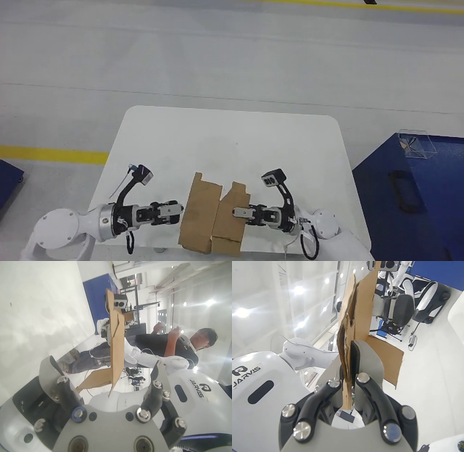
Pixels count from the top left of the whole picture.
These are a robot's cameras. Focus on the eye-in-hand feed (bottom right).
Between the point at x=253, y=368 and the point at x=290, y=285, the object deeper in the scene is the point at x=290, y=285.
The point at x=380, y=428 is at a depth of 6.0cm.
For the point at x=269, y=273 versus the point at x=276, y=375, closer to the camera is the point at x=276, y=375.
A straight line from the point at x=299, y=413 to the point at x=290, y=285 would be 485.2cm long.
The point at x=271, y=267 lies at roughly 307.6cm from the camera.
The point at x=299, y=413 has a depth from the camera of 7.2cm.
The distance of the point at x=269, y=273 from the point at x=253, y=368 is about 412.7cm.
